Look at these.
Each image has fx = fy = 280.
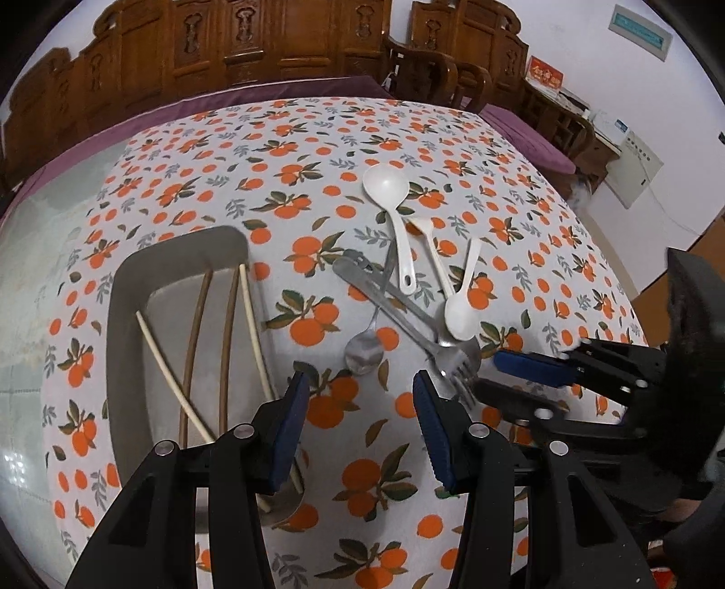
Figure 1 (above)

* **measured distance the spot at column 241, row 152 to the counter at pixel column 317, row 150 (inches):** 4.5
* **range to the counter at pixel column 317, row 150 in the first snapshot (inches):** 13.8
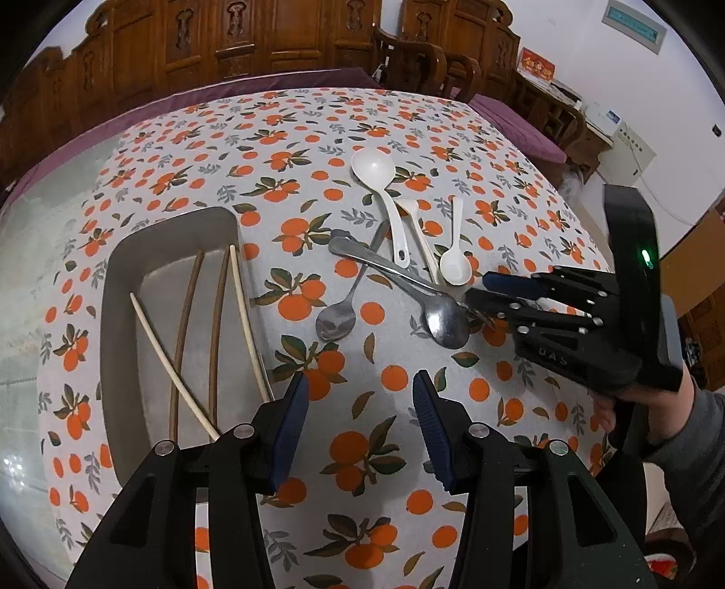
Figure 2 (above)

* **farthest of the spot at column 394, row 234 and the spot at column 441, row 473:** spot at column 394, row 234
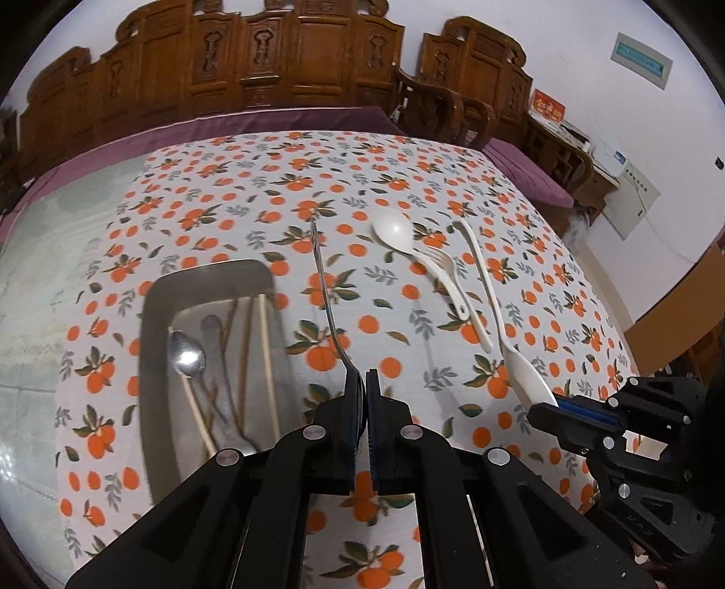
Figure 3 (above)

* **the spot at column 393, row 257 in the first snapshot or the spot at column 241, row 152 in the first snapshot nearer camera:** spot at column 393, row 257 in the first snapshot
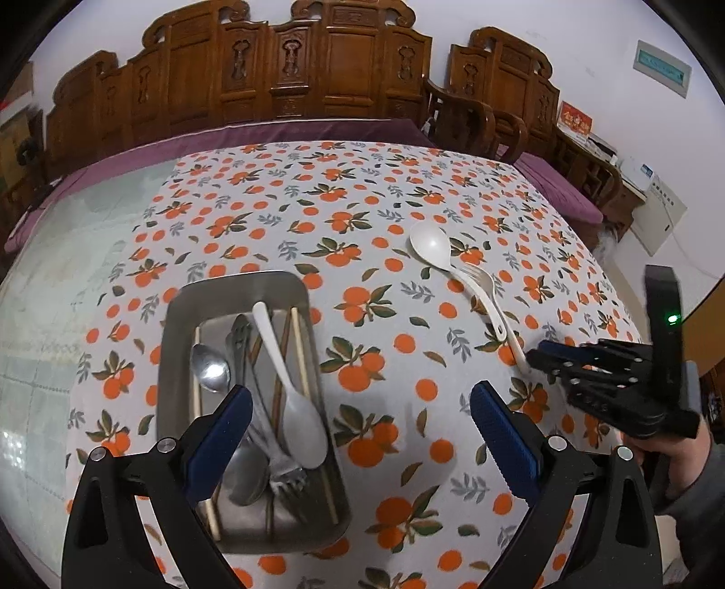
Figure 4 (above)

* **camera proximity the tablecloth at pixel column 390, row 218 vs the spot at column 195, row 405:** spot at column 195, row 405
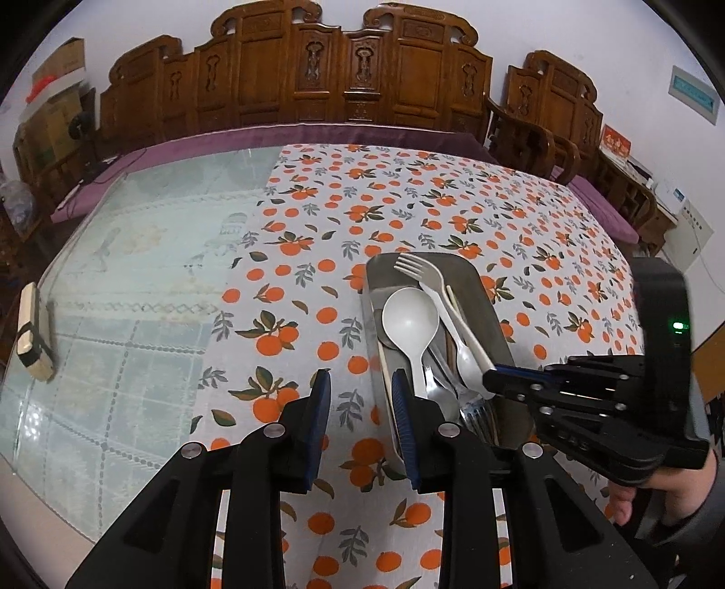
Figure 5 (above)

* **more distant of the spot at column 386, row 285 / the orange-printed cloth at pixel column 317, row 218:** orange-printed cloth at pixel column 317, row 218
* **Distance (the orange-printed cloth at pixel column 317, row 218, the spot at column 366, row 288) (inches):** 7.1
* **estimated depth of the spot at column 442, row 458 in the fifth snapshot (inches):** 2.7
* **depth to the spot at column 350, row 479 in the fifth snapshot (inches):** 7.9
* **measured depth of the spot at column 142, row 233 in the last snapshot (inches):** 14.6
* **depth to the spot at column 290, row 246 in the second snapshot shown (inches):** 10.0
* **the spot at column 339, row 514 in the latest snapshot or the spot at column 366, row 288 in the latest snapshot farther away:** spot at column 366, row 288 in the latest snapshot
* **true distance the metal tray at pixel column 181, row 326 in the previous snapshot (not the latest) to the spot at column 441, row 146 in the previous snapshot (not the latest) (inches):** 39.3
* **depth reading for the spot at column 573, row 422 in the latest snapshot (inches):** 4.3
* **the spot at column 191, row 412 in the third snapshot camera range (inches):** 7.7
